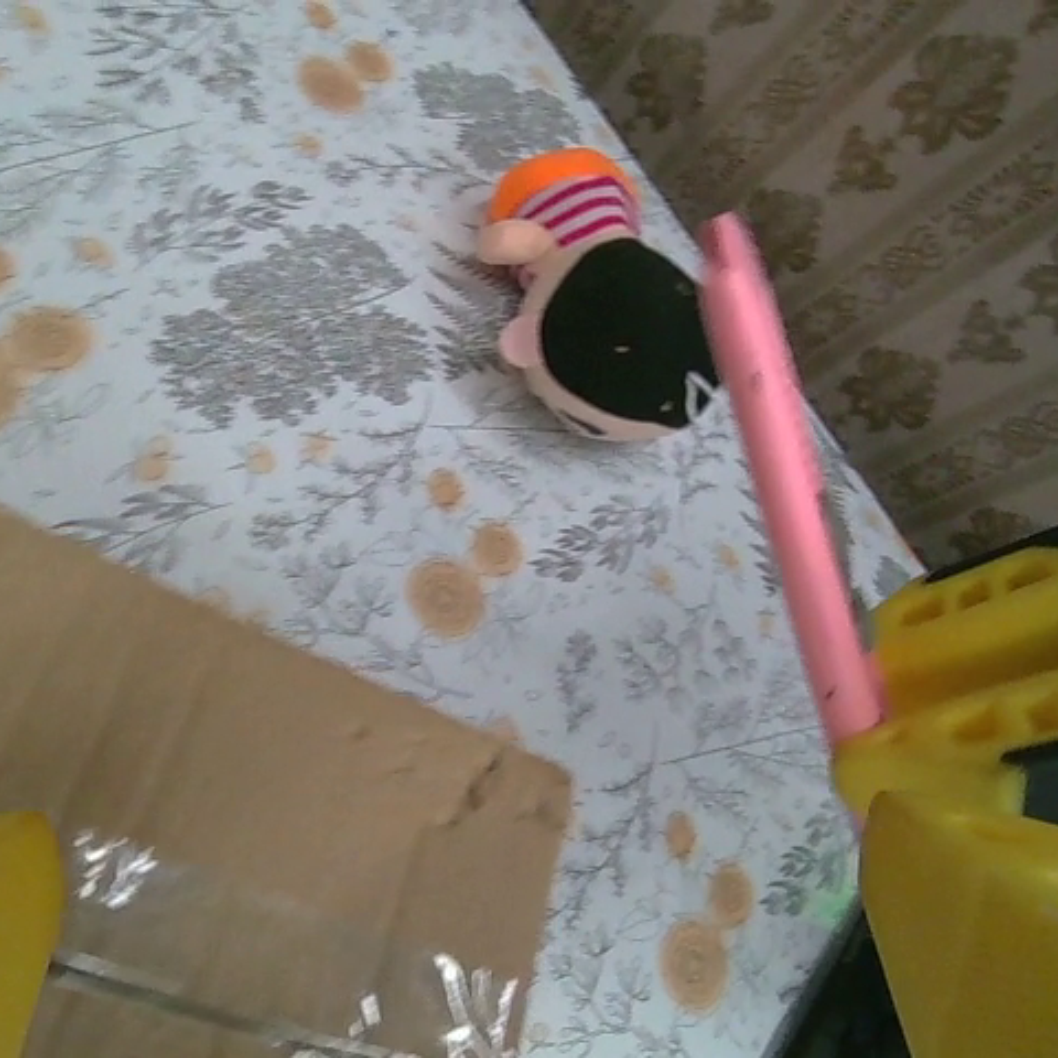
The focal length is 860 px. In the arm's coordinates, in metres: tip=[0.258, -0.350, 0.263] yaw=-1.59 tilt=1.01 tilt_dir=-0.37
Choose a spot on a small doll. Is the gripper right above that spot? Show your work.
Small doll: pixel (596, 309)
Spot straight below the gripper: (243, 891)
Offset right in the image ≈ 0.169 m
Offset up in the image ≈ 0.264 m
Image right, in the arm's axes = (cos(yaw), sin(yaw)) = (cos(-1.59), sin(-1.59)) = (-0.019, -1.000)
Image up, in the arm's axes = (-sin(yaw), cos(yaw)) = (1.000, -0.019)
Move = offset right · image right + offset up · image up = 0.169 · (-0.019, -1.000) + 0.264 · (1.000, -0.019) = (0.261, -0.174) m
Target = tip + move = (0.258, -0.350) + (0.261, -0.174) = (0.519, -0.524) m
Length of the move = √(0.261² + (-0.174)²) = 0.314 m
Lined up (within 0.02 m)? 0.314 ≥ 0.02, so no
